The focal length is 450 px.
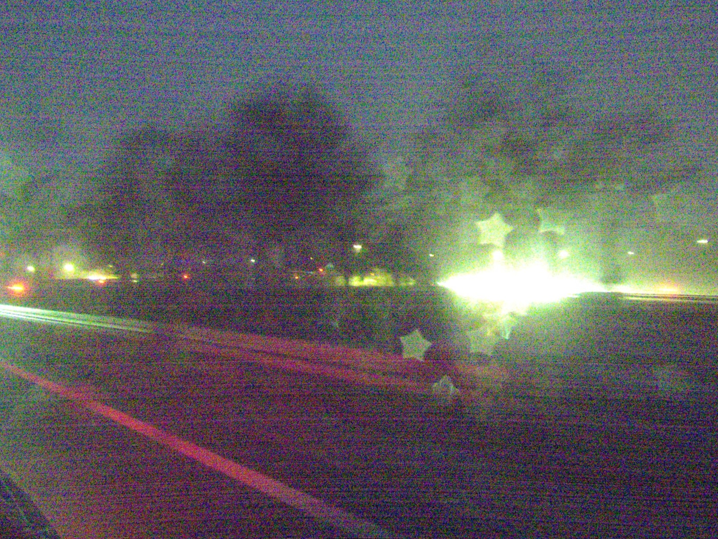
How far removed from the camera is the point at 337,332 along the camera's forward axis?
462 inches

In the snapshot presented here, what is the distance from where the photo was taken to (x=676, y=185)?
2762 cm

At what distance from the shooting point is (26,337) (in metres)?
10.6

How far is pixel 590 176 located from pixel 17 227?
34.6 meters

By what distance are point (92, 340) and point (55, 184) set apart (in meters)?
22.8

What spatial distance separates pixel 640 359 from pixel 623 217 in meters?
26.2

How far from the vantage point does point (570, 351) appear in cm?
890

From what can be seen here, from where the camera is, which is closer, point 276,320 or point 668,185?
point 276,320

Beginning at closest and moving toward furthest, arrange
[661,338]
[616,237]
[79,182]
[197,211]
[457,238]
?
1. [661,338]
2. [197,211]
3. [79,182]
4. [616,237]
5. [457,238]

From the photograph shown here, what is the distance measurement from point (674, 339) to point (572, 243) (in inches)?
1126

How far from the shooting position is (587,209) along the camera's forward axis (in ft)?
86.5

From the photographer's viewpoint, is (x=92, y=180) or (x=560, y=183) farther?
(x=560, y=183)

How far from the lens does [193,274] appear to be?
6394 centimetres

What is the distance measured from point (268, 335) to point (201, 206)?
15.4 ft

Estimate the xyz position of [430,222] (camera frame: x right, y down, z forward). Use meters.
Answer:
(4.82, -3.08, 29.98)

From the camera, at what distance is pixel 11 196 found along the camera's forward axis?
32.0m

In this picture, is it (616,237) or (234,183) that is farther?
(616,237)

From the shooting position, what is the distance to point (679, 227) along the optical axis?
26.5 metres

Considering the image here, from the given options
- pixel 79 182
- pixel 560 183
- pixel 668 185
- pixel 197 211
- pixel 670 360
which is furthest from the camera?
pixel 668 185

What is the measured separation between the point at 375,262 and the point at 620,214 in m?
30.0

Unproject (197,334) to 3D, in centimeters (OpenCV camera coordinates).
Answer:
(-401, 157, 1116)

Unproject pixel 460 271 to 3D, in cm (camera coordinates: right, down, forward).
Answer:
(779, 20, 3423)

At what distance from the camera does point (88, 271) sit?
64.0m
